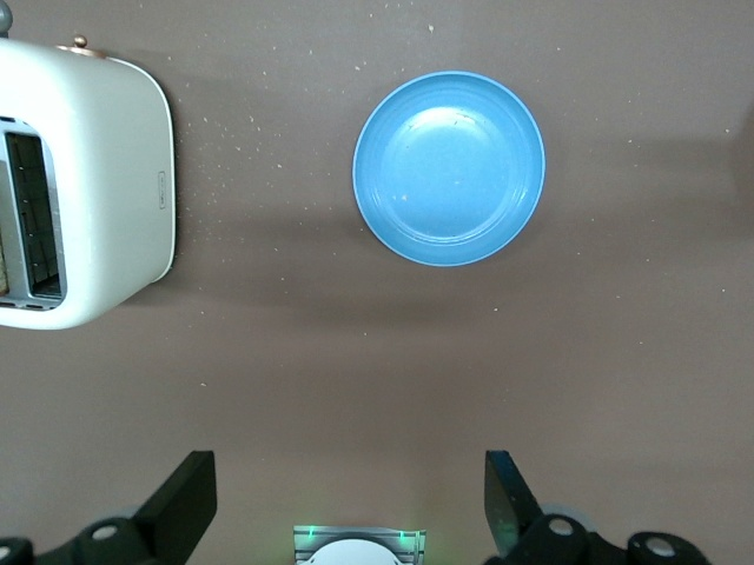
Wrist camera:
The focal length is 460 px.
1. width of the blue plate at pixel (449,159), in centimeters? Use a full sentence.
The true width of the blue plate at pixel (449,159) is 19.8 cm.
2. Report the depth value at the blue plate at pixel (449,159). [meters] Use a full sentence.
The distance between the lens and the blue plate at pixel (449,159) is 0.484 m.
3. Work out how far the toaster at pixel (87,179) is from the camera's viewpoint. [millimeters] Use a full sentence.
Relative to the camera, the toaster at pixel (87,179) sits at a depth of 343 mm.
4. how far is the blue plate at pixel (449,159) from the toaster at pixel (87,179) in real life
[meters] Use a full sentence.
Measured in 3D, the distance from the toaster at pixel (87,179) to the blue plate at pixel (449,159) is 0.332 m.
